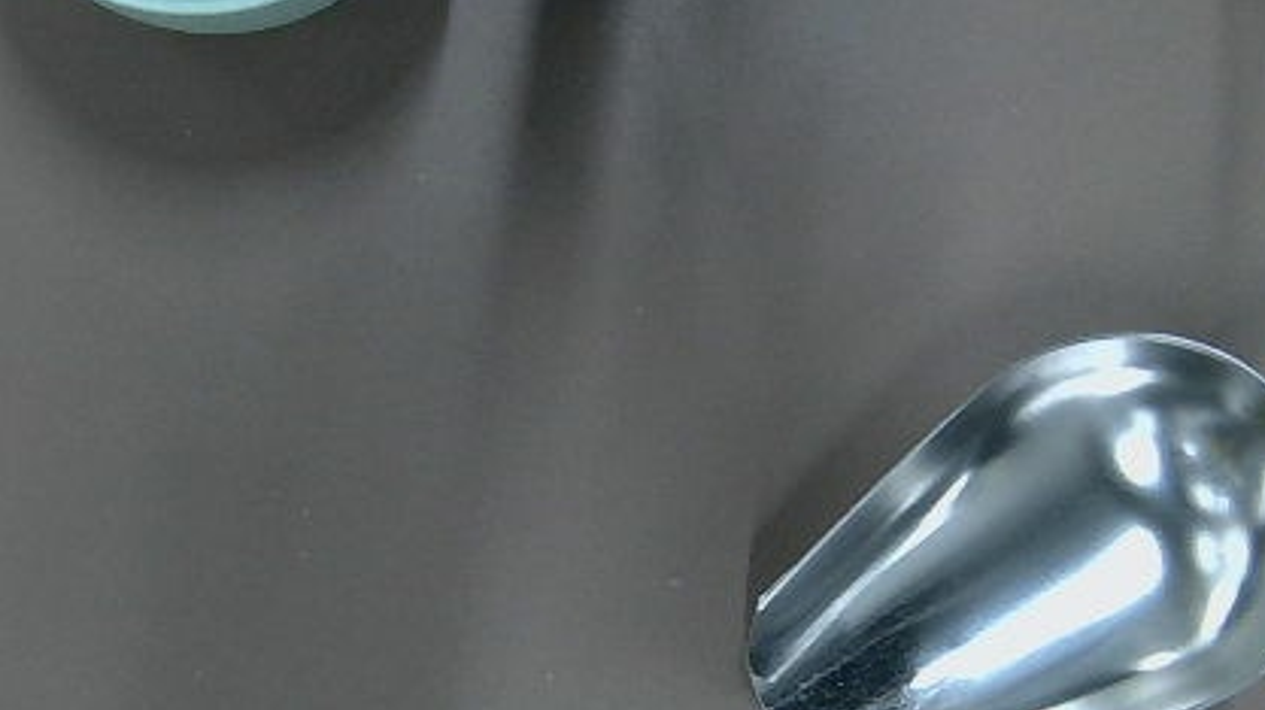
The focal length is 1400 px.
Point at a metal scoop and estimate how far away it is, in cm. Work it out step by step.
Pixel: (1099, 553)
Endpoints: (1052, 354), (1194, 709)
Apparent span = √((1194 - 1052)² + (709 - 354)²) = 382 px
True span ≈ 9.6 cm
Depth = focal length · true span / apparent span = 1400 · 9.6 / 382 = 35.2 cm
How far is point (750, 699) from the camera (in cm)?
38.6
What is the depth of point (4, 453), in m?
0.399
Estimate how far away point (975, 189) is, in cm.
39.3
